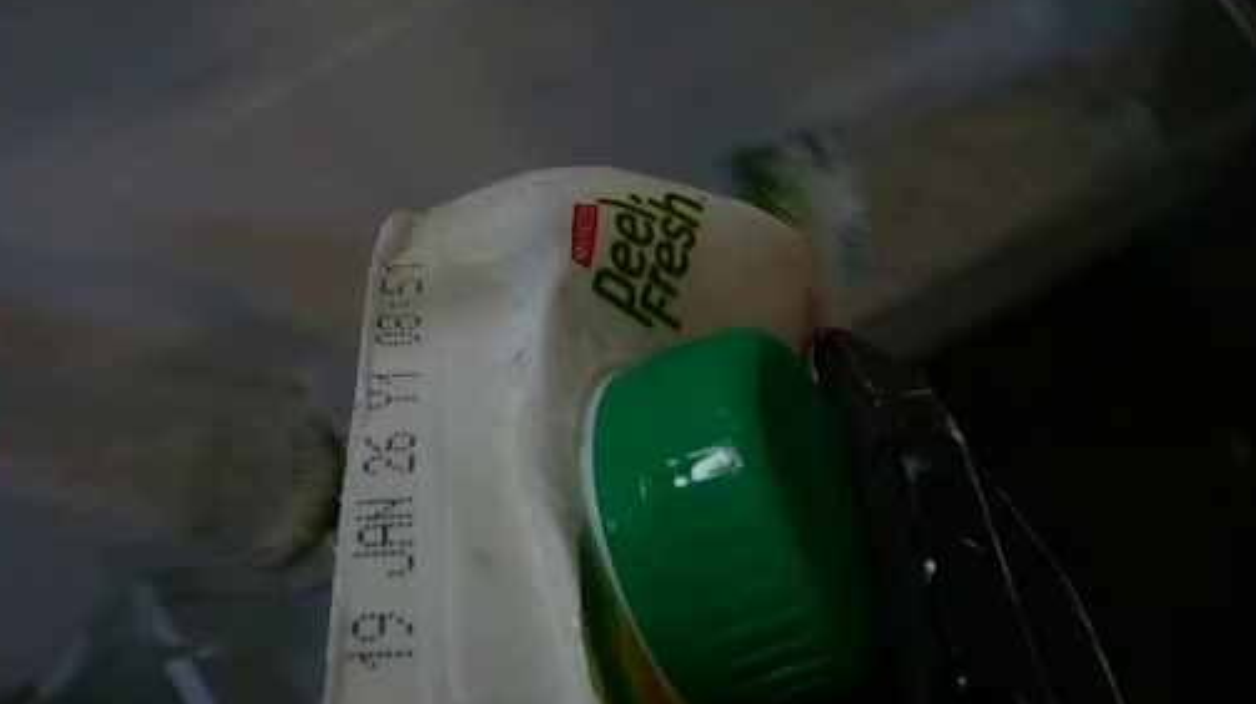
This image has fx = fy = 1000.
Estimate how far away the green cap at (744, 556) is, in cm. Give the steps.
Physical size ≈ 2.8 cm
Edge pixels: (662, 355), (803, 702)
Apparent size = √((803 − 662)² + (702 − 355)²) = 375 px
Distance from the camera = focal length × physical size ÷ apparent size = 1000 × 2.8 ÷ 375 = 7.5 cm
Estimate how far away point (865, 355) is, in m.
0.093
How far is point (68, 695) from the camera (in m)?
0.454
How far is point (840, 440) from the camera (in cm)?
8.4
